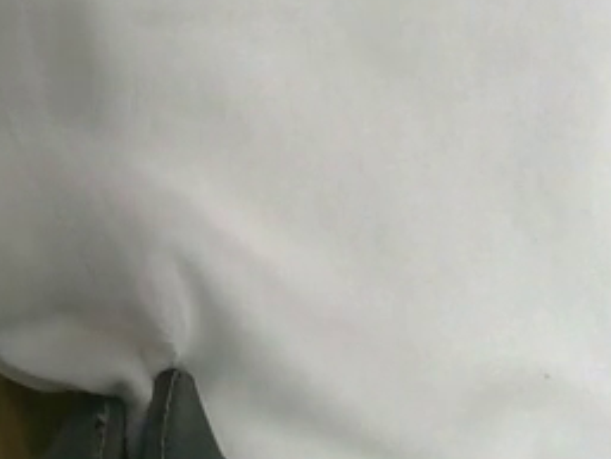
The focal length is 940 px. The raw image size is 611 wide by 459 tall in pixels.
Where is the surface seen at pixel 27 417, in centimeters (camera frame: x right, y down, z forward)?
(-4.4, 3.0, 14.5)

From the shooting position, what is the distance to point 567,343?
0.16 metres

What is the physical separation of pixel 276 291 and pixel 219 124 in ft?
0.09

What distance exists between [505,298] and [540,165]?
22 millimetres

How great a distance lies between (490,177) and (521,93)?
0.51 inches

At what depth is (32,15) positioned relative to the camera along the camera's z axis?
0.403 feet

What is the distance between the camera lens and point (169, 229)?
0.437 ft

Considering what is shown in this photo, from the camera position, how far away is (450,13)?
0.14 meters

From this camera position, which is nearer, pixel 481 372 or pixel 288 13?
pixel 288 13

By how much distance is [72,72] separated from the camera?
0.413 feet

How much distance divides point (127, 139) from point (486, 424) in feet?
0.25

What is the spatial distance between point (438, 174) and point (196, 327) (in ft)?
0.14

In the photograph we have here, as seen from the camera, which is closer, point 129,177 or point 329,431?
point 129,177

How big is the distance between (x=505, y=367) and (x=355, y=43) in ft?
0.19

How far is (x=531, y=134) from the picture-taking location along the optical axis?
0.15 m

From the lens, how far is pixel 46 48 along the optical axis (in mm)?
124

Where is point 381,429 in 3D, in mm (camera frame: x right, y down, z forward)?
(12, 32, 153)

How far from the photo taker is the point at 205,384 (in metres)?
0.14

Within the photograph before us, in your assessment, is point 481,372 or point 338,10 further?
point 481,372

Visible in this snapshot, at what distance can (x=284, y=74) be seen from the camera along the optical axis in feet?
0.44

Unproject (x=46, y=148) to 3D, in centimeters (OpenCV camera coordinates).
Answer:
(-3.6, -1.1, 12.8)
